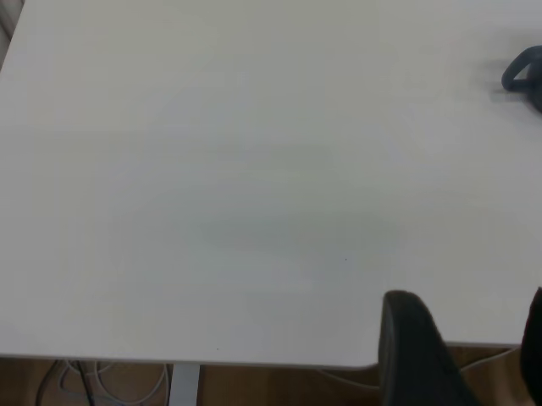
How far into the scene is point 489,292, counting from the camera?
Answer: Approximately 0.472 m.
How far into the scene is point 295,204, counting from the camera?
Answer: Approximately 0.511 m.
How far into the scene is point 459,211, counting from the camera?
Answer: Approximately 0.509 m.
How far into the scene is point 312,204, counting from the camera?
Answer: Approximately 0.511 m.
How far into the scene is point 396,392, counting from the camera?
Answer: Approximately 0.082 m.
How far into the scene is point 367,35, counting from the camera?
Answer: Approximately 0.612 m.
